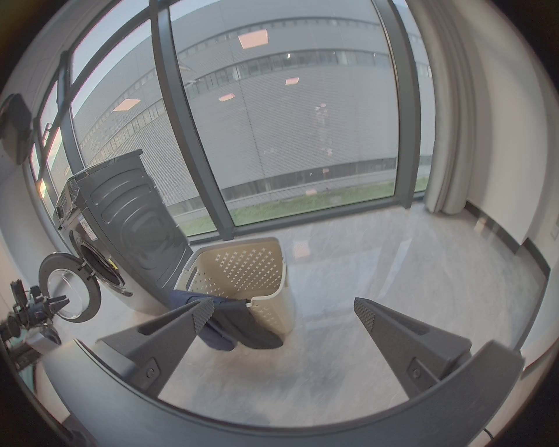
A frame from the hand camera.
The real-world distance between the surface at [419, 212] and the surface at [219, 357] is approximately 1.62 m.
Behind the surface at [219, 357], at a greater camera distance, sits the surface at [165, 287], by 0.10 m.
Of the surface at [419, 212] and the surface at [258, 91], the one farther from the camera is the surface at [419, 212].
Between the surface at [391, 257] and the surface at [212, 147], the one that lies farther from the camera is the surface at [212, 147].
The 3D distance between the surface at [165, 287] and the surface at [342, 257] comes to 0.95 m.
